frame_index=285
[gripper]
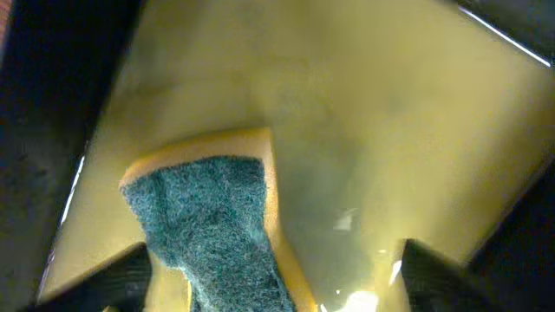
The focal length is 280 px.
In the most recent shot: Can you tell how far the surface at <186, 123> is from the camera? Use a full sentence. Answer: The camera is separated from the surface at <186, 123> by 4.3 inches.
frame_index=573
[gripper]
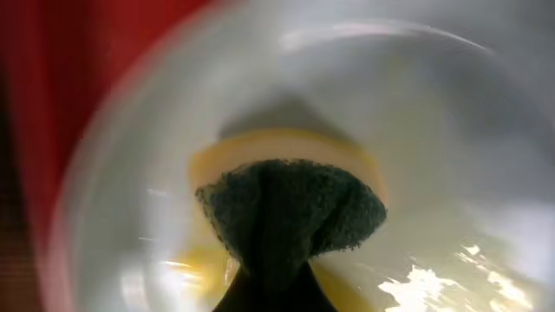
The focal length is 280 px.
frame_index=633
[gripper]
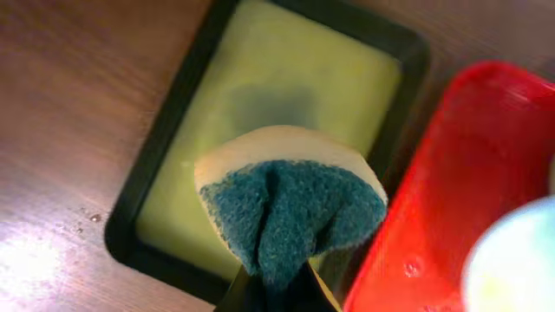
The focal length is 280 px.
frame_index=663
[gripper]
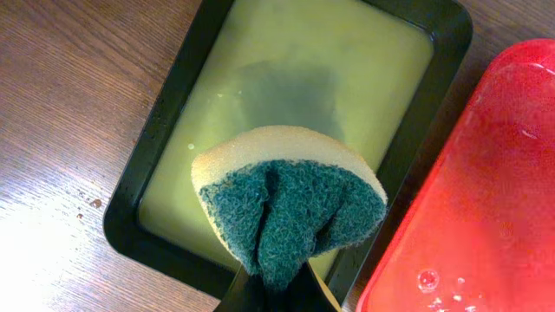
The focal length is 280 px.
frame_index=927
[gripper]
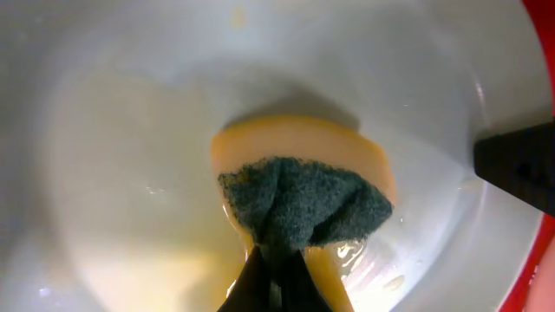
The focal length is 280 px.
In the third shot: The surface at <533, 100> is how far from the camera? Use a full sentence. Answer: The camera is separated from the surface at <533, 100> by 10.7 inches.
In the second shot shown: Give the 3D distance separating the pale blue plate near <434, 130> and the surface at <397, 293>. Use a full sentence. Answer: A straight line from the pale blue plate near <434, 130> to the surface at <397, 293> would be 2.5 inches long.
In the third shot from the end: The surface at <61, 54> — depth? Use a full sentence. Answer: Measured from the camera, the surface at <61, 54> is 10.5 inches away.
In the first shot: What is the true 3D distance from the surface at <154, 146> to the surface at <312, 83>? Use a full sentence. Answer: Measured point to point, the surface at <154, 146> and the surface at <312, 83> are 2.6 inches apart.
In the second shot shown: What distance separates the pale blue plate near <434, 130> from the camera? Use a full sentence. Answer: By my estimate, the pale blue plate near <434, 130> is 3.8 inches from the camera.
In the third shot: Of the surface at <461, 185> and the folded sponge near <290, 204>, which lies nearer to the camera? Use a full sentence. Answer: Comparing how far the surface at <461, 185> and the folded sponge near <290, 204> are from the camera, the nearer is the folded sponge near <290, 204>.
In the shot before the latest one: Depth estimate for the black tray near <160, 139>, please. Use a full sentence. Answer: The black tray near <160, 139> is at a depth of 8.9 inches.
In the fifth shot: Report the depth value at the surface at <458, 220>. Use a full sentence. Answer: The estimated depth of the surface at <458, 220> from the camera is 4.9 inches.
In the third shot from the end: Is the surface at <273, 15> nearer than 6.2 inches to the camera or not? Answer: No.
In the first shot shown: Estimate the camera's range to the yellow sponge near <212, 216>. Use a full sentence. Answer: The yellow sponge near <212, 216> appears at a camera distance of 3.6 inches.
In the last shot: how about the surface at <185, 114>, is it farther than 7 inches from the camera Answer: No.
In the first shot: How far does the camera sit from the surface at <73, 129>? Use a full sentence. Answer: The z-distance from the camera to the surface at <73, 129> is 3.9 inches.
